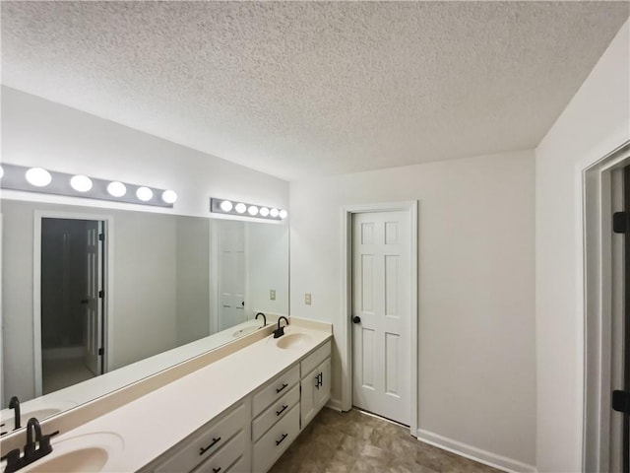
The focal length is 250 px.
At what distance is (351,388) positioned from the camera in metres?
2.57

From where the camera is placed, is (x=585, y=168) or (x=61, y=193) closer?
(x=585, y=168)

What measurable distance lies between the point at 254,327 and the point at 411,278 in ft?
5.11

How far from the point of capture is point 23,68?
3.19 feet

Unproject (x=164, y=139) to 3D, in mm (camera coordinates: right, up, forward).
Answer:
(-994, 642, 1674)

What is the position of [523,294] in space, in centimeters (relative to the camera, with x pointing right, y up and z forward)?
(149, -41, 181)

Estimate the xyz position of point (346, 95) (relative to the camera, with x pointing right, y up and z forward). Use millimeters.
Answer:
(146, 645, 1154)

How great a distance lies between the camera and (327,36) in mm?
813

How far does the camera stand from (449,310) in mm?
2053

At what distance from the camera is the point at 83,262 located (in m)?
1.39

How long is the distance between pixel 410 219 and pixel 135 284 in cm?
212

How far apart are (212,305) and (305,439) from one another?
1.39 m

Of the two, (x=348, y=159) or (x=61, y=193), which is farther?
(x=348, y=159)

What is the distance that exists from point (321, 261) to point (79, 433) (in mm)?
1979

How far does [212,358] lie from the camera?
1.97 m

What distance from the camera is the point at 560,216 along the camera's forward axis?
4.38 ft

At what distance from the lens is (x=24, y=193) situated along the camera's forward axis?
1.13m

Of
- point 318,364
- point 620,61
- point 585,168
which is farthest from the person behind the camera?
point 318,364

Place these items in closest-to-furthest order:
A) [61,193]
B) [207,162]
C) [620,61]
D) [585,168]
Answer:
[620,61], [585,168], [61,193], [207,162]

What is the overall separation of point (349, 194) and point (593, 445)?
210 cm

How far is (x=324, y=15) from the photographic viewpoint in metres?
0.73

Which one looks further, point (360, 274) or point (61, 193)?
point (360, 274)

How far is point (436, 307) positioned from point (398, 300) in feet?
1.16
